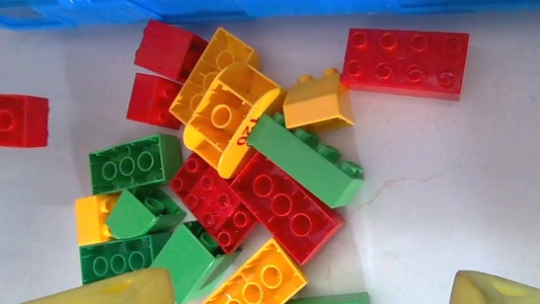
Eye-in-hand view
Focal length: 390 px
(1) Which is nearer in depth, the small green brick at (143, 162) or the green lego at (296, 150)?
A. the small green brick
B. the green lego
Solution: B. the green lego
